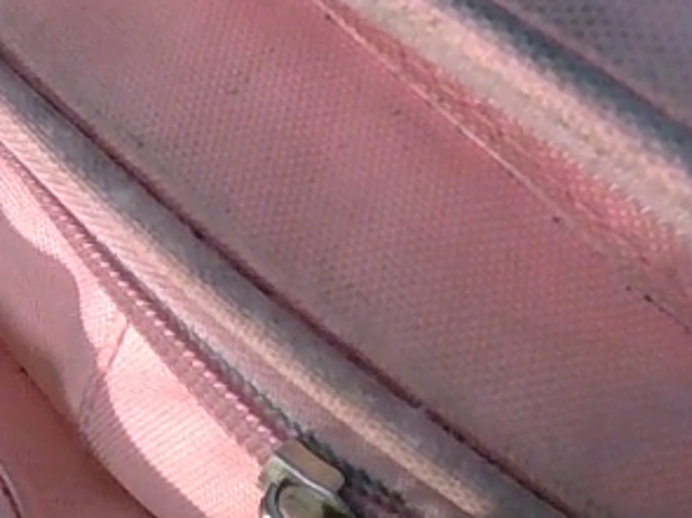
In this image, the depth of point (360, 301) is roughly 3.5 inches.
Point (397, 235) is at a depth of 3.5 inches.
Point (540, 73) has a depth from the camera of 3.2 inches.
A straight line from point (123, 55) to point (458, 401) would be 2.0 inches long.
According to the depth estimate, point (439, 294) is 3.4 inches from the camera.
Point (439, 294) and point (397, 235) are 0.3 inches apart.
